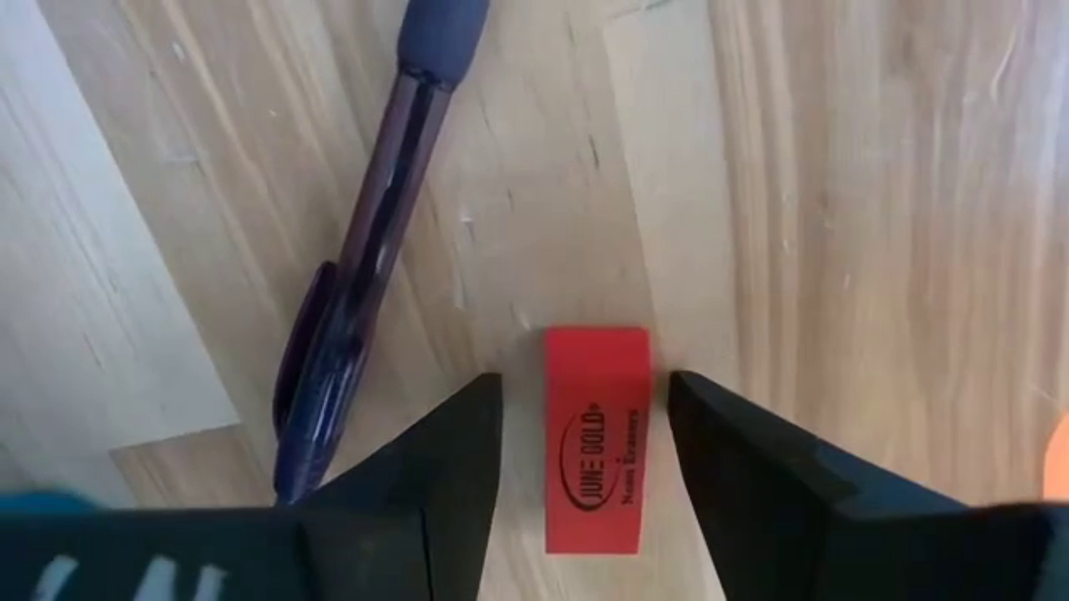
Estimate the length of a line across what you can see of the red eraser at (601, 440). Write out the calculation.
Physical size ~ 1.8 cm
Edge pixels: (547, 440), (645, 440)
Apparent size = 645 - 547 = 98 px
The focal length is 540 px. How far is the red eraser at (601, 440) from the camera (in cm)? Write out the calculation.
Distance from the camera = focal length * physical size / apparent size = 540 * 1.8 / 98 = 9.9 cm
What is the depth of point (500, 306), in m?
0.099
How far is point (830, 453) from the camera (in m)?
0.072
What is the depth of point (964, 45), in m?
0.084
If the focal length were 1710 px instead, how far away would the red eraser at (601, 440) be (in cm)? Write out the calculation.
Distance from the camera = focal length * physical size / apparent size = 1710 * 1.8 / 98 = 31.4 cm
